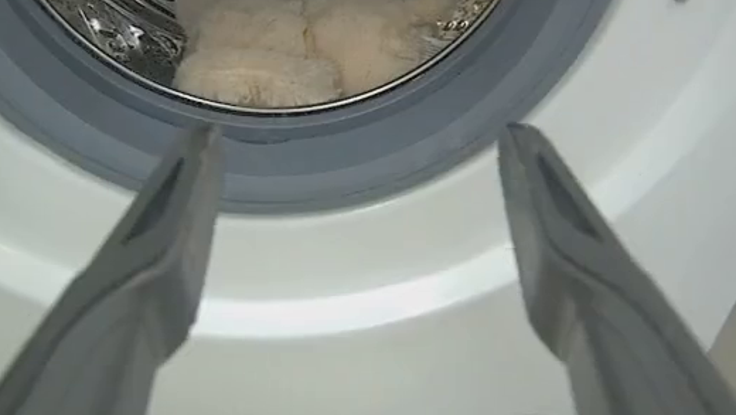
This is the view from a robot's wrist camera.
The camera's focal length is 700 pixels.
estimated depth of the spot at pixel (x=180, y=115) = 0.435 m
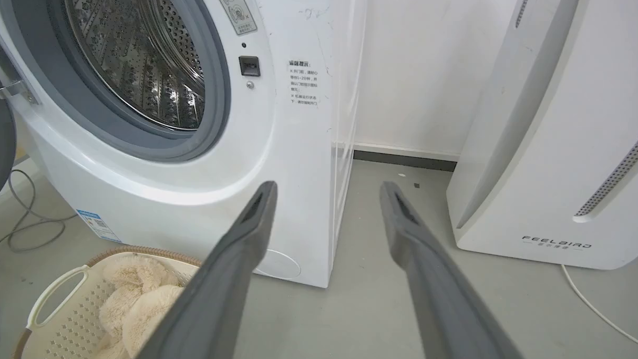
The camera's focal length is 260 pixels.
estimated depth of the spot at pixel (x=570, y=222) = 0.505 m
